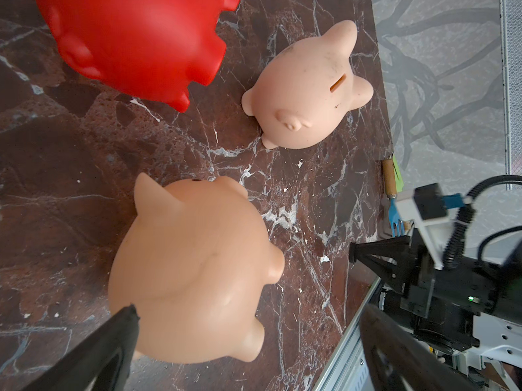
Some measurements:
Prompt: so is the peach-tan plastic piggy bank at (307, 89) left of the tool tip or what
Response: No

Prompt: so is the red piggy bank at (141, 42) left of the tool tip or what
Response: Yes

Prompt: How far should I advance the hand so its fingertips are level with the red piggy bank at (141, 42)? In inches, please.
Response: 3 inches

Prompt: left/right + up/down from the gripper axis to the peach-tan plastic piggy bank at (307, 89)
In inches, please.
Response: 2 inches right, 3 inches up

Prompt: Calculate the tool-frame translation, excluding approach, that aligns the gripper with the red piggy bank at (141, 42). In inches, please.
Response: 2 inches left, 4 inches up

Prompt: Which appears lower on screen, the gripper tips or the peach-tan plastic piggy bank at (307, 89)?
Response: The gripper tips

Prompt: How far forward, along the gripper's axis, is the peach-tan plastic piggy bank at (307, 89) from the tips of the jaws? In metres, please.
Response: 0.16 metres

